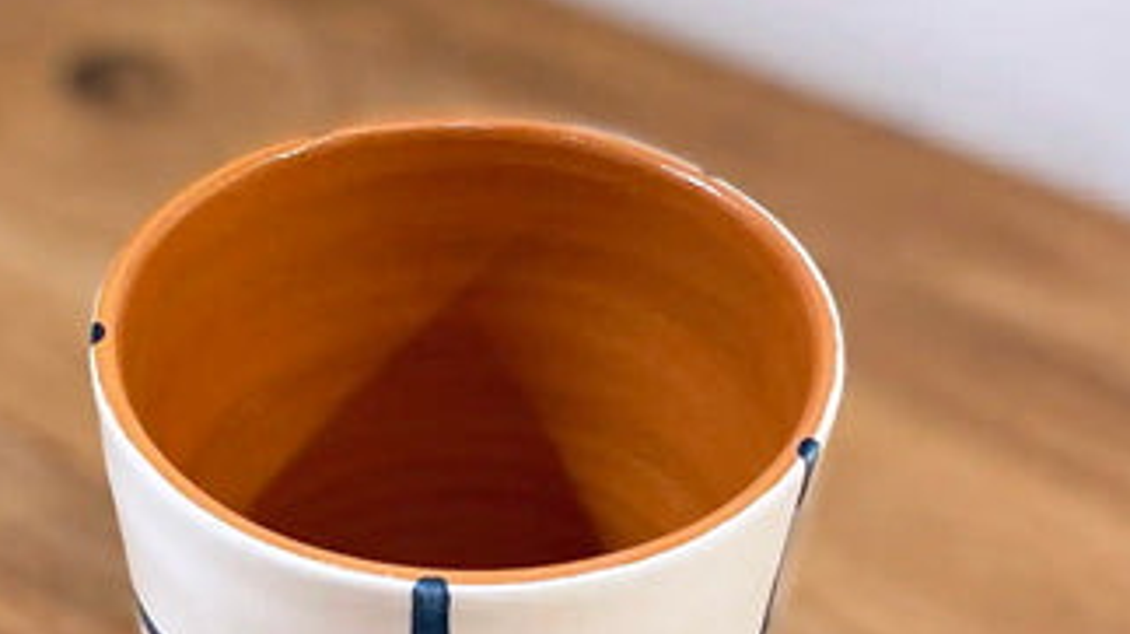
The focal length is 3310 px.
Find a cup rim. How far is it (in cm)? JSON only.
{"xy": [477, 131], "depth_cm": 40.3}
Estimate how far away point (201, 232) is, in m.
0.389
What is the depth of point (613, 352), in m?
0.417
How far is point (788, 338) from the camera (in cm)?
38.2
